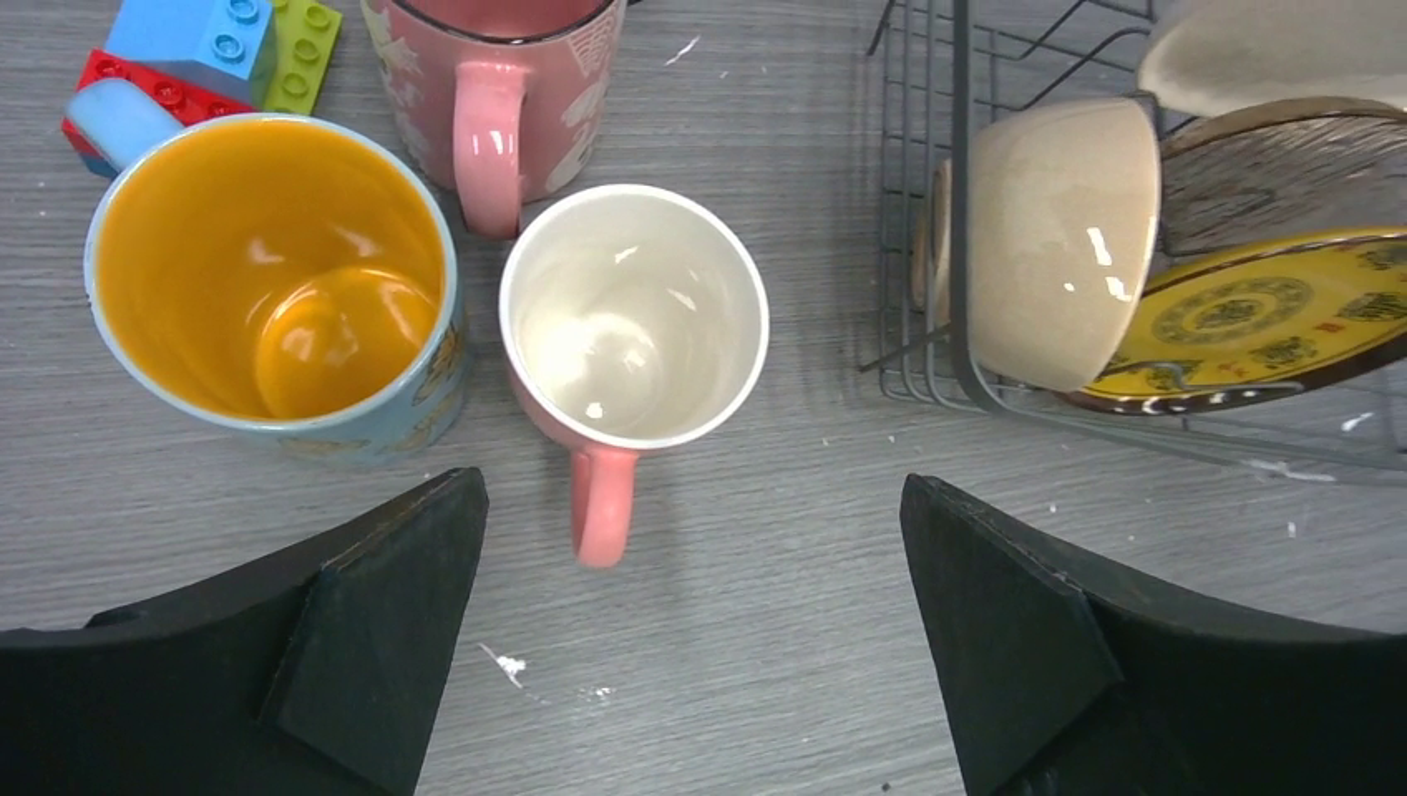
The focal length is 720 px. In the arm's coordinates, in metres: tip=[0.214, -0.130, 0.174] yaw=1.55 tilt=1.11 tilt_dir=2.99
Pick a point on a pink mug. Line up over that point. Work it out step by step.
Pink mug: at (495, 65)
Where the gripper would land: (630, 510)
Gap right in the image ≈ -0.048 m
Gap up in the image ≈ 0.127 m
Image right, in the arm's axes = (cos(yaw), sin(yaw)) = (cos(1.55), sin(1.55)) = (0.021, 1.000)
Image up, in the arm's axes = (-sin(yaw), cos(yaw)) = (-1.000, 0.021)
Move = gap right · image right + gap up · image up = -0.048 · (0.021, 1.000) + 0.127 · (-1.000, 0.021) = (-0.128, -0.045) m
New position = tip + move = (0.214, -0.130) + (-0.128, -0.045) = (0.086, -0.175) m
Distance to move = √((-0.128)² + (-0.045)²) = 0.136 m
Lined up before the move (within 0.02 m)? 0.136 ≥ 0.02, so no
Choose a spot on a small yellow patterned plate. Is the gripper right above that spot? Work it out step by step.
Small yellow patterned plate: at (1273, 319)
Where the gripper would land: (630, 510)
Gap right in the image ≈ 0.268 m
Gap up in the image ≈ 0.084 m
Image right, in the arm's axes = (cos(yaw), sin(yaw)) = (cos(1.55), sin(1.55)) = (0.021, 1.000)
Image up, in the arm's axes = (-sin(yaw), cos(yaw)) = (-1.000, 0.021)
Move = gap right · image right + gap up · image up = 0.268 · (0.021, 1.000) + 0.084 · (-1.000, 0.021) = (-0.078, 0.270) m
New position = tip + move = (0.214, -0.130) + (-0.078, 0.270) = (0.136, 0.140) m
Distance to move = √((-0.078)² + 0.270²) = 0.281 m
Lined up (within 0.02 m)? 0.281 ≥ 0.02, so no
